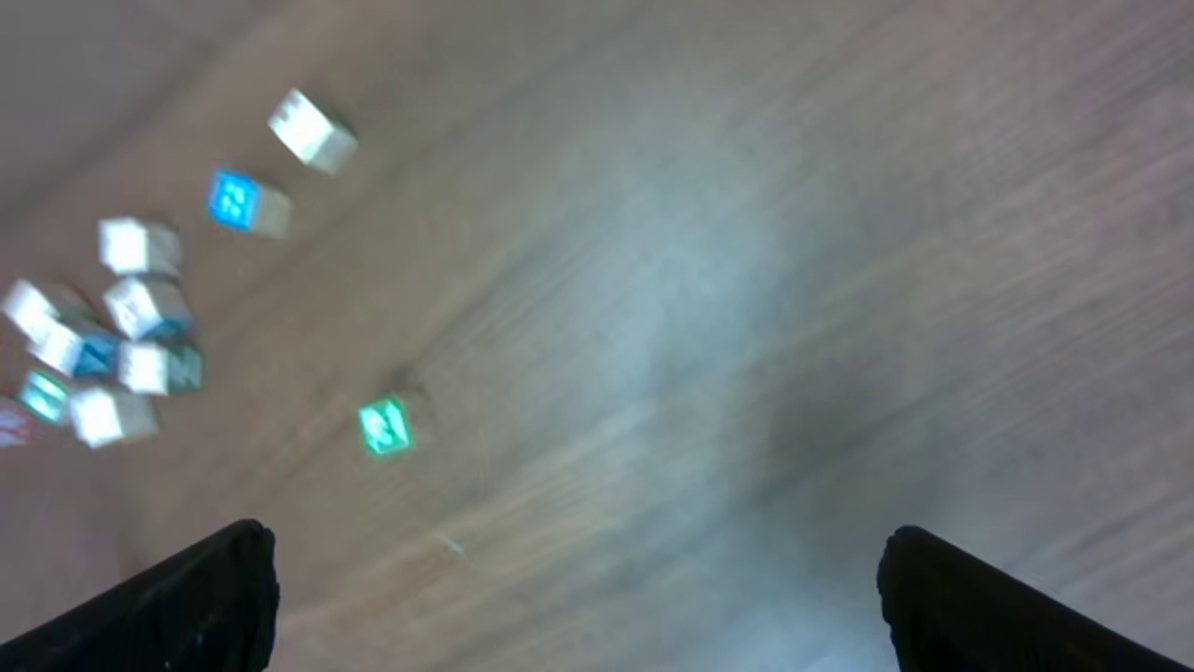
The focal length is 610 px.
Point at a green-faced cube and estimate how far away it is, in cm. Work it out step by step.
Position in the image: (387, 435)
Edges: (377, 399), (393, 455)
Size in pixels = √((393 − 377)² + (455 − 399)²) = 58 px
Real size ≈ 3.5 cm
Depth = focal length × real size ÷ size in pixels = 610 × 3.5 ÷ 58 = 36.8 cm
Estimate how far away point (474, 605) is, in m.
0.379
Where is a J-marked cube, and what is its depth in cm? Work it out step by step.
Position in the image: (312, 137)
Edges: (296, 154), (326, 116)
Size in pixels = √((326 − 296)² + (154 − 116)²) = 48 px
Real size ≈ 3.0 cm
Depth = focal length × real size ÷ size in pixels = 610 × 3.0 ÷ 48 = 38.1 cm
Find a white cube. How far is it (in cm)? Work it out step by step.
Position in the image: (114, 419)
Edges: (106, 388), (119, 441)
Size in pixels = √((119 − 106)² + (441 − 388)²) = 55 px
Real size ≈ 3.7 cm
Depth = focal length × real size ÷ size in pixels = 610 × 3.7 ÷ 55 = 41.0 cm
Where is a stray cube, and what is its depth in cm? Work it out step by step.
Position in the image: (138, 243)
Edges: (138, 274), (140, 222)
Size in pixels = √((140 − 138)² + (274 − 222)²) = 52 px
Real size ≈ 3.5 cm
Depth = focal length × real size ÷ size in pixels = 610 × 3.5 ÷ 52 = 41.1 cm
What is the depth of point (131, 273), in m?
0.410
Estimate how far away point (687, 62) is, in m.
0.354
